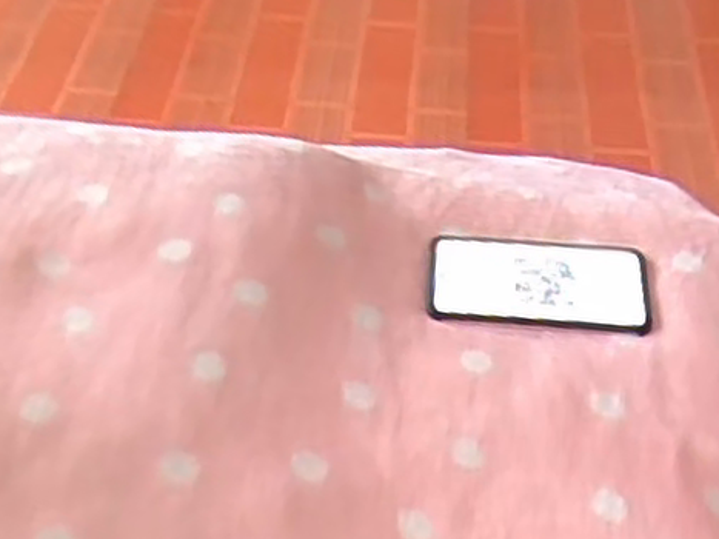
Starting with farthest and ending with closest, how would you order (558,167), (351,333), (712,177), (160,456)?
1. (712,177)
2. (558,167)
3. (351,333)
4. (160,456)

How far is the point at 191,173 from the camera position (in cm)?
83.6

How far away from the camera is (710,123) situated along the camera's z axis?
1.722 meters

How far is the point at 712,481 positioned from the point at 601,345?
11.9 centimetres

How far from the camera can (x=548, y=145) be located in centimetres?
179.2

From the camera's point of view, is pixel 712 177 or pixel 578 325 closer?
pixel 578 325

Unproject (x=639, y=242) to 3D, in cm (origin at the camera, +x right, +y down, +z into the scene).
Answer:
(21.9, -2.1, 84.0)

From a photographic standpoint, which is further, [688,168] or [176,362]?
[688,168]

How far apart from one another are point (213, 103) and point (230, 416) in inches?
46.64

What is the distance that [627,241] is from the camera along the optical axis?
2.753ft

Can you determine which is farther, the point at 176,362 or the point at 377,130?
the point at 377,130

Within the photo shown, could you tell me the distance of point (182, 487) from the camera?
661 mm

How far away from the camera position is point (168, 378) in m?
0.706

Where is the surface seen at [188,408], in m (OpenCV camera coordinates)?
(-0.110, 0.090, 0.690)

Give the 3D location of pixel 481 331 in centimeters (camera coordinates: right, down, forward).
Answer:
(8.9, 4.5, 78.2)

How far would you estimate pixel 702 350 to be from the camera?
0.761m

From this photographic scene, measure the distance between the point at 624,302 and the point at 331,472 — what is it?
0.263 m

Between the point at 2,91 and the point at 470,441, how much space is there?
4.661ft

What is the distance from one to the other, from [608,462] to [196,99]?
1.250m

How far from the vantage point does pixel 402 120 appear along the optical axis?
1777 mm

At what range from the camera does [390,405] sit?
0.725m

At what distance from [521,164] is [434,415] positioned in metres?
0.297

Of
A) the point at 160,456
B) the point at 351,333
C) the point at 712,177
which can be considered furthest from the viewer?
the point at 712,177
